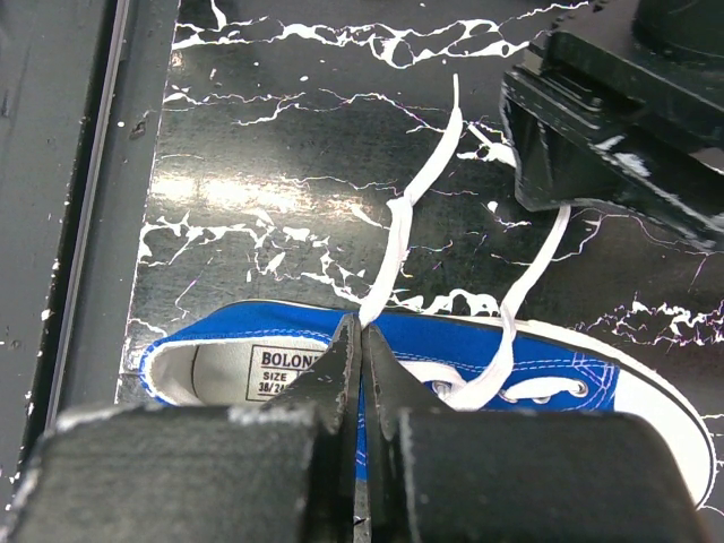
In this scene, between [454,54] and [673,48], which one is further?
[454,54]

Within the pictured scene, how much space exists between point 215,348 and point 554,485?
205 mm

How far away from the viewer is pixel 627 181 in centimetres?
15.7

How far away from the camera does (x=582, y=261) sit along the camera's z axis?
0.809ft

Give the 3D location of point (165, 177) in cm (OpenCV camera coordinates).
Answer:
(-11.5, -5.7, 25.2)

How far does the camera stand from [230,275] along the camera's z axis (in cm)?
24.5

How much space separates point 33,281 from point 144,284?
61 millimetres

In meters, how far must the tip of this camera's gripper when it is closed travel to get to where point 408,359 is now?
0.053

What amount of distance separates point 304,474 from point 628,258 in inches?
10.23

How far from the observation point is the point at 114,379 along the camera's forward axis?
240mm

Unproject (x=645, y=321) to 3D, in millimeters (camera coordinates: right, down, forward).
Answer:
(154, 25, 242)

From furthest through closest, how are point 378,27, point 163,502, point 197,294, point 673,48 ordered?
point 378,27 > point 197,294 > point 673,48 > point 163,502

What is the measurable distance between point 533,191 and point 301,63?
15.3cm

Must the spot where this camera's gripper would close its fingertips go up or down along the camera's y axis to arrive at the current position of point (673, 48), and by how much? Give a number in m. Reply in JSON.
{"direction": "up", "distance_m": 0.089}

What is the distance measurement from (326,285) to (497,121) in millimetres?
137

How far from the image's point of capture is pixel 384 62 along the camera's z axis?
26.2cm

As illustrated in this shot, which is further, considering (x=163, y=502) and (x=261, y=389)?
(x=261, y=389)

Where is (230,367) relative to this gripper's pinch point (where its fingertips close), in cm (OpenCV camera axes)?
(-6.5, 2.5, 6.7)

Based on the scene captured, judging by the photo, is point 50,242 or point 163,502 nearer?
point 163,502

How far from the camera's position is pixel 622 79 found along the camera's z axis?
0.141 meters

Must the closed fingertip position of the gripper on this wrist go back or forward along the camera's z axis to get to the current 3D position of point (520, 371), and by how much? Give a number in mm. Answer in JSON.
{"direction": "forward", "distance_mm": 56}

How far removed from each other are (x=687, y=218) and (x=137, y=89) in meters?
0.285

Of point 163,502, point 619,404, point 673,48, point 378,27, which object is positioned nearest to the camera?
point 163,502

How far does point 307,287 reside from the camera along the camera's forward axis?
24.4 centimetres

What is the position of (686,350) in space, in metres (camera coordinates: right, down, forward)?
(0.175, 0.041, 0.240)

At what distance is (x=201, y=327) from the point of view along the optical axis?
7.14 inches

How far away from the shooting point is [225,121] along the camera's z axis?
257 mm
